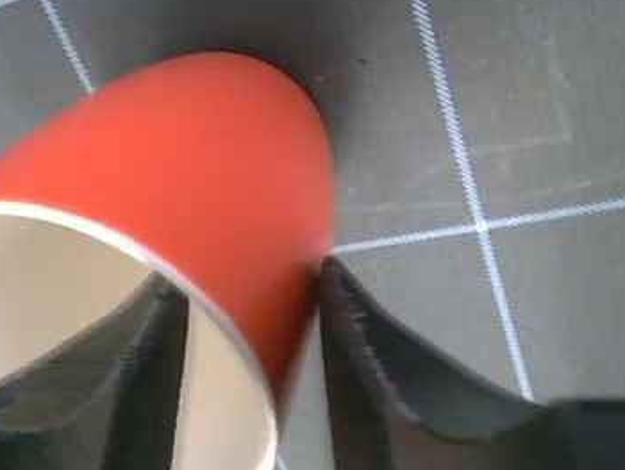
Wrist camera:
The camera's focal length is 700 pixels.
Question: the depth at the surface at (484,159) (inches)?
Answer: 7.9 inches

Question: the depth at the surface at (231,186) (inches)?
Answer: 4.9 inches

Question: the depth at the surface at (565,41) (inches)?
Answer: 7.0 inches

